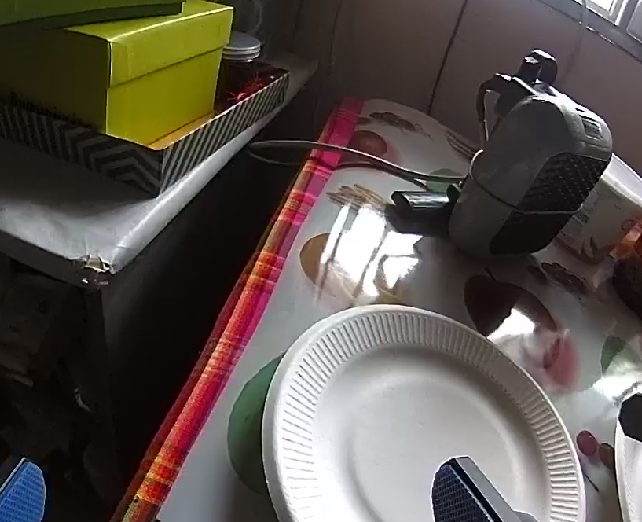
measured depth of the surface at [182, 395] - 20.5 cm.
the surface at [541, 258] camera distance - 39.3 cm.
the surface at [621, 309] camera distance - 38.3 cm.
